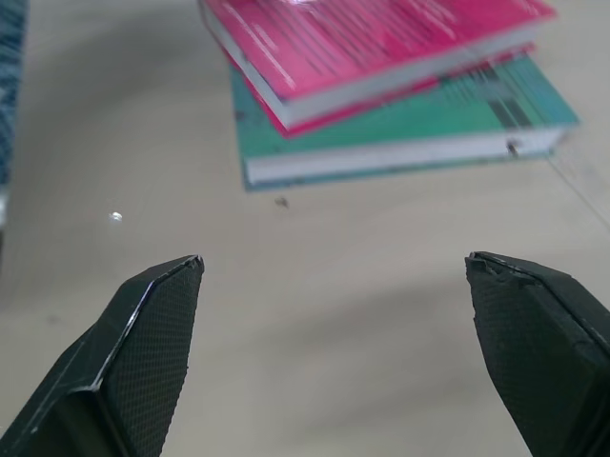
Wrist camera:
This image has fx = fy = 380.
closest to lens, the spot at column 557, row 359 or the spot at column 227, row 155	The spot at column 557, row 359
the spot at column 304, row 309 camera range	21.4cm
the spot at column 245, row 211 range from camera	25.9cm
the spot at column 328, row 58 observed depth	25.8cm
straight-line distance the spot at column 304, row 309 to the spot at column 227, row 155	13.8cm
